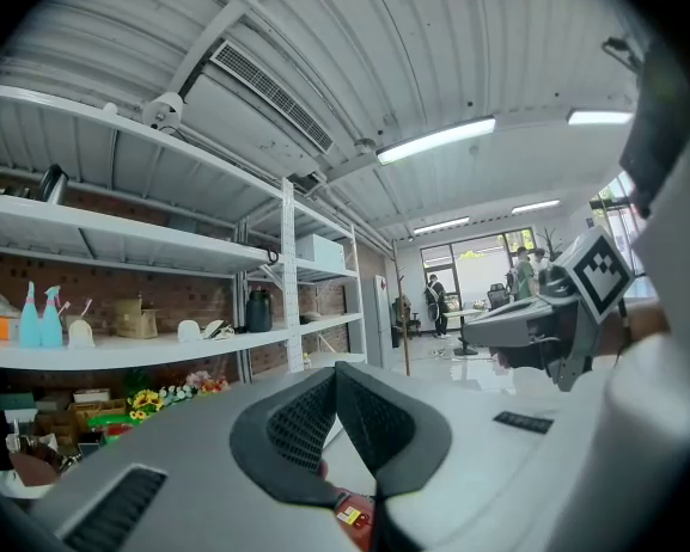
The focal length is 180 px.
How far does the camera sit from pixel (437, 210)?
The distance between the lens and pixel (437, 210) is 3.25 meters.
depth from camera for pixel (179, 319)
Measured from the camera, pixel (179, 319) is 0.89 meters away.
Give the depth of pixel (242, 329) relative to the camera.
The camera's distance to pixel (242, 329) comes out to 0.79 meters.
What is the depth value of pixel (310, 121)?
The image puts pixel (310, 121) at a depth of 1.23 meters.
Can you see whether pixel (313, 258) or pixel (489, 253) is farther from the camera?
Of the two, pixel (313, 258) and pixel (489, 253), the farther is pixel (489, 253).
